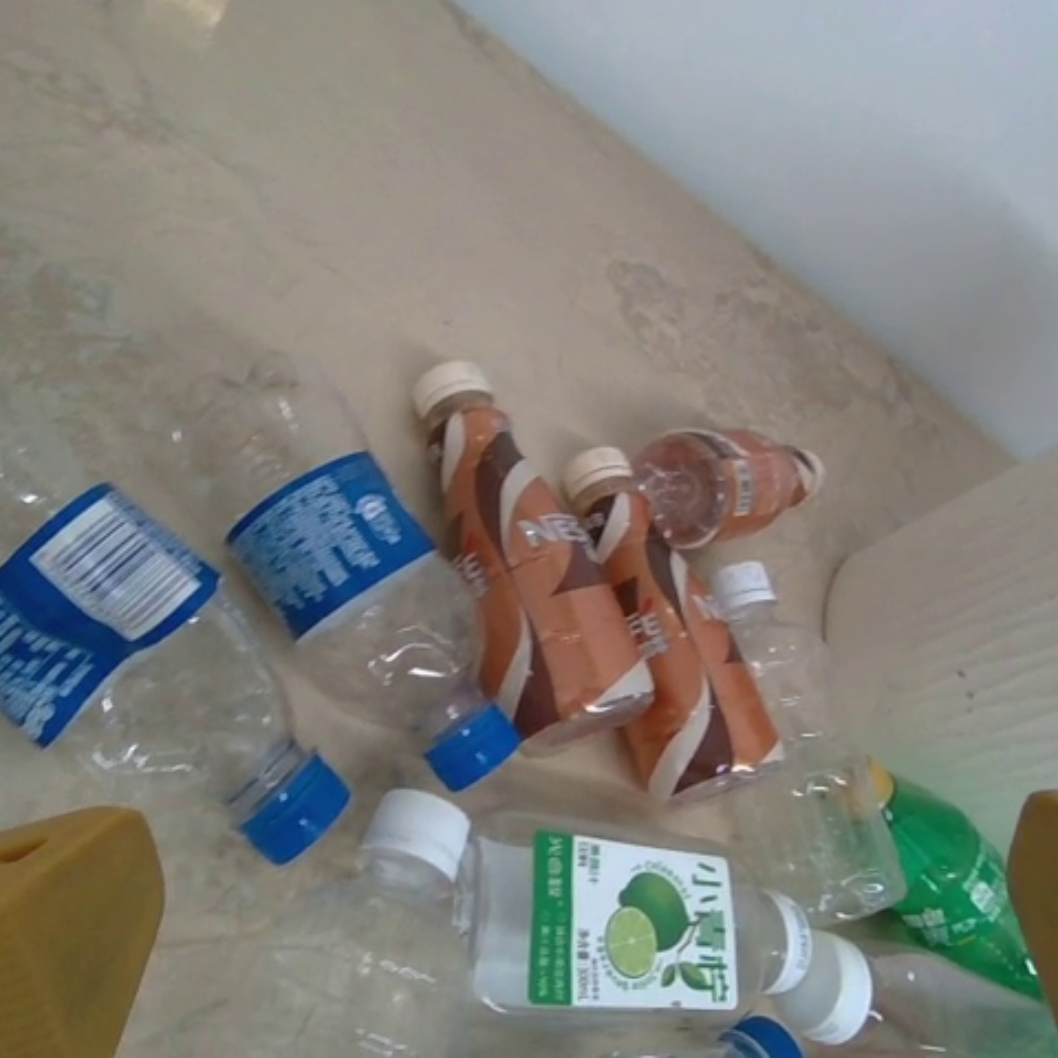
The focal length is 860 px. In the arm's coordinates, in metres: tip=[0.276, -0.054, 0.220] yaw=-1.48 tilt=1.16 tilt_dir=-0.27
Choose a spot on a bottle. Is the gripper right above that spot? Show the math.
Bottle: at (565, 671)
Spot straight below the gripper: (93, 976)
Offset right in the picture ≈ 0.114 m
Offset up in the picture ≈ 0.100 m
Picture right, in the arm's axes = (cos(yaw), sin(yaw)) = (cos(-1.48), sin(-1.48)) = (0.091, -0.996)
Picture up, in the arm's axes = (-sin(yaw), cos(yaw)) = (0.996, 0.091)
Move = offset right × picture right + offset up × picture up = 0.114 × (0.091, -0.996) + 0.100 × (0.996, 0.091) = (0.110, -0.104) m
Goal = tip + move = (0.276, -0.054) + (0.110, -0.104) = (0.386, -0.158) m
Length of the move = √(0.110² + (-0.104)²) = 0.151 m
Lined up (within 0.02 m)? 0.151 ≥ 0.02, so no
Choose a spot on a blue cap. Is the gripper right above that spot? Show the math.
Blue cap: at (305, 805)
Spot straight below the gripper: (93, 976)
Offset right in the picture ≈ 0.036 m
Offset up in the picture ≈ 0.044 m
Picture right, in the arm's axes = (cos(yaw), sin(yaw)) = (cos(-1.48), sin(-1.48)) = (0.091, -0.996)
Picture up, in the arm's axes = (-sin(yaw), cos(yaw)) = (0.996, 0.091)
Move = offset right × picture right + offset up × picture up = 0.036 × (0.091, -0.996) + 0.044 × (0.996, 0.091) = (0.047, -0.032) m
Goal = tip + move = (0.276, -0.054) + (0.047, -0.032) = (0.323, -0.086) m
Length of the move = √(0.047² + (-0.032)²) = 0.057 m
Lined up (within 0.02 m)? 0.057 ≥ 0.02, so no
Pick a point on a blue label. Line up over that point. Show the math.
Blue label: at (336, 530)
Spot straight below the gripper: (93, 976)
Offset right in the picture ≈ 0.022 m
Offset up in the picture ≈ 0.123 m
Picture right, in the arm's axes = (cos(yaw), sin(yaw)) = (cos(-1.48), sin(-1.48)) = (0.091, -0.996)
Picture up, in the arm's axes = (-sin(yaw), cos(yaw)) = (0.996, 0.091)
Move = offset right × picture right + offset up × picture up = 0.022 × (0.091, -0.996) + 0.123 × (0.996, 0.091) = (0.125, -0.011) m
Goal = tip + move = (0.276, -0.054) + (0.125, -0.011) = (0.401, -0.065) m
Length of the move = √(0.125² + (-0.011)²) = 0.125 m
Lined up to begin with (within 0.02 m)? 0.125 ≥ 0.02, so no
